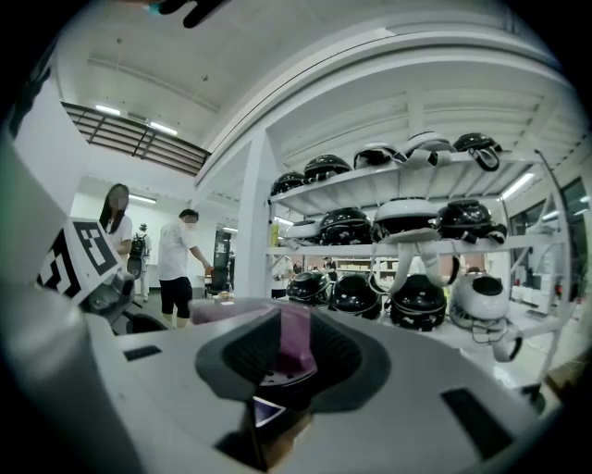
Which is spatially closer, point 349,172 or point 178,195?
point 349,172

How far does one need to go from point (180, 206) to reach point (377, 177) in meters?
4.703

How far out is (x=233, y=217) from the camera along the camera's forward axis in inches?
179.65

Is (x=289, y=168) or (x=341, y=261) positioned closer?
(x=289, y=168)

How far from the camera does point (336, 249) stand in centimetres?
73.1

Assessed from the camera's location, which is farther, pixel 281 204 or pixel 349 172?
pixel 281 204

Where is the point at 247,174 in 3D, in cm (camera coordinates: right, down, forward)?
(-46.9, -59.9, 119.9)

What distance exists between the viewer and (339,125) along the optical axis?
133.5 cm

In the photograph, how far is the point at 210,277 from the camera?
3616mm

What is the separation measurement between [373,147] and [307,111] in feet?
2.550

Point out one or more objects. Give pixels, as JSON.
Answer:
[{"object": "lid", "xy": [221, 311]}]

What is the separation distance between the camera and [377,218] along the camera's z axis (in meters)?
0.671

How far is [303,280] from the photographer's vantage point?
107.8cm

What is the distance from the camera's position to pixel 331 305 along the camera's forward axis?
0.828 metres

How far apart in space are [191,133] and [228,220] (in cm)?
354.2

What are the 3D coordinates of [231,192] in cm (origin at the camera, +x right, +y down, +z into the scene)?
(-152.5, -107.5, 297.4)

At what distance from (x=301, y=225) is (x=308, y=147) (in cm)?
139.9

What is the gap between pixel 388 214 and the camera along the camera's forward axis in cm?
55.5
